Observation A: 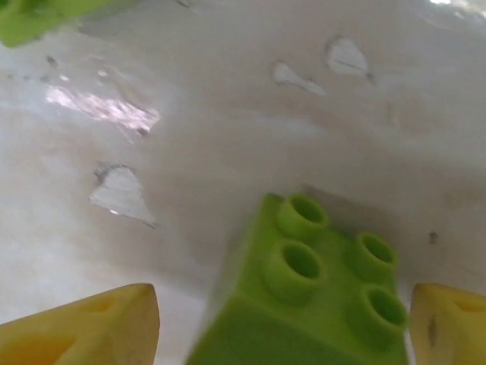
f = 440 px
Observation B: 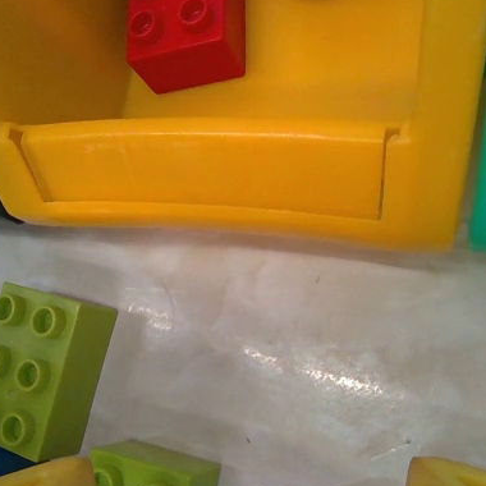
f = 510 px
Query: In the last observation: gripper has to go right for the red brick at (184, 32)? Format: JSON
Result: {"value": false}
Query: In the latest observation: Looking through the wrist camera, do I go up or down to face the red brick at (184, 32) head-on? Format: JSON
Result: {"value": "up"}
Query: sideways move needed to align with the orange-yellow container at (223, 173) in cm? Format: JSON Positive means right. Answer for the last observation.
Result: {"right_cm": -0.6}
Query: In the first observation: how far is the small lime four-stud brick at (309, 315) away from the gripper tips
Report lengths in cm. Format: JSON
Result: {"value_cm": 2.5}
